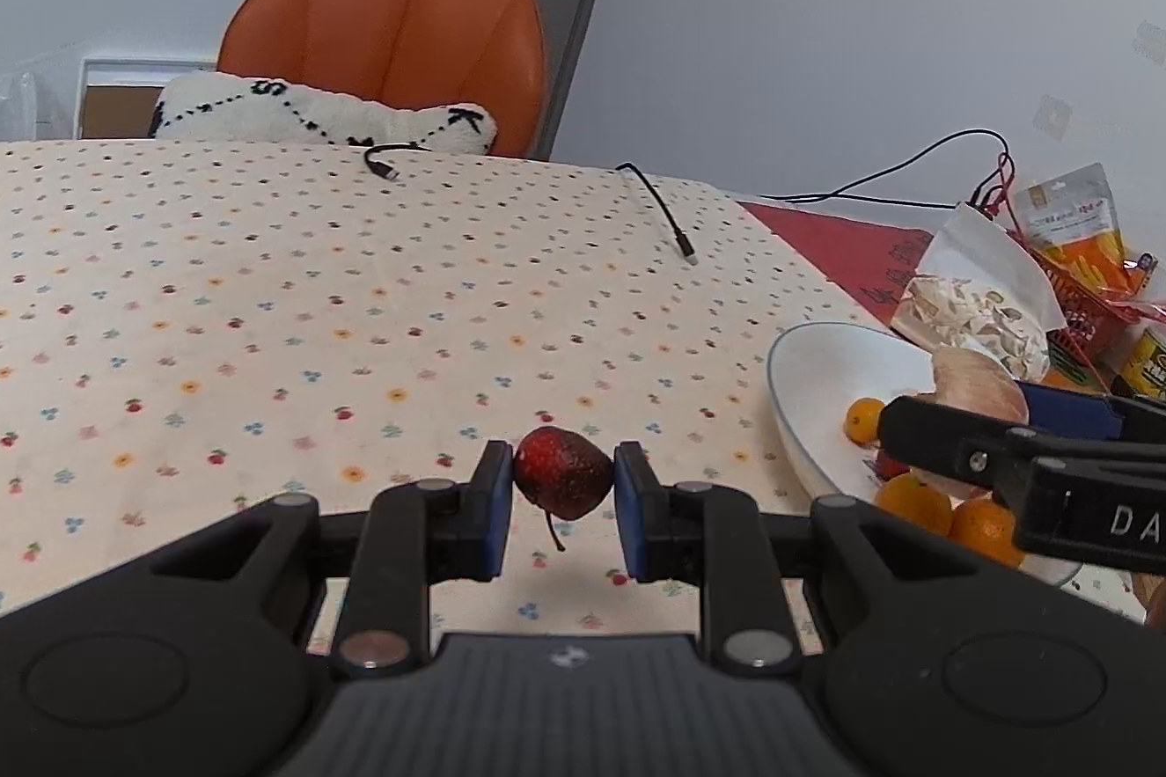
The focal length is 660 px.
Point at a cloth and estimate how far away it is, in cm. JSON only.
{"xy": [201, 105], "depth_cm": 73.1}
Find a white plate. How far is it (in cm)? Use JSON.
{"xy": [821, 367], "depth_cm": 34.9}
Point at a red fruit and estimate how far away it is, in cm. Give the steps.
Location: (562, 470)
Opposite edges: (537, 505), (585, 438)
Span in pixels = √((585 − 537)² + (505 − 438)²) = 82 px
Actual span ≈ 1.9 cm
Depth = focal length × actual span ÷ span in pixels = 660 × 1.9 ÷ 82 = 15.3 cm
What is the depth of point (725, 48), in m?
1.33
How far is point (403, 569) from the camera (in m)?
0.08
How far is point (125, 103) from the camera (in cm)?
126.7
